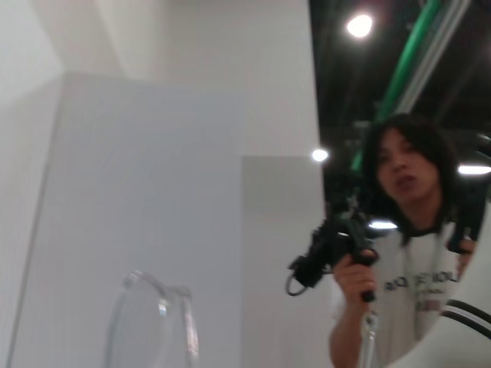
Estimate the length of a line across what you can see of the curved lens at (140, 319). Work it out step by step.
Real size ≈ 14.7 cm
Edge pixels: (110, 319), (194, 319)
Size in the image = 194 - 110 = 84 px
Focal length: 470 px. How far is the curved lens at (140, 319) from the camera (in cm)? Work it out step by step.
Distance = focal length × real size / size in the image = 470 × 14.7 / 84 = 82.2 cm
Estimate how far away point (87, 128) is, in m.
1.02
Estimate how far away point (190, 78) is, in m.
2.58
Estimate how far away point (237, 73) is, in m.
2.58
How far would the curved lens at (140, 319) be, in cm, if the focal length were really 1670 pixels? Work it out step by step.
Distance = focal length × real size / size in the image = 1670 × 14.7 / 84 = 292.2 cm
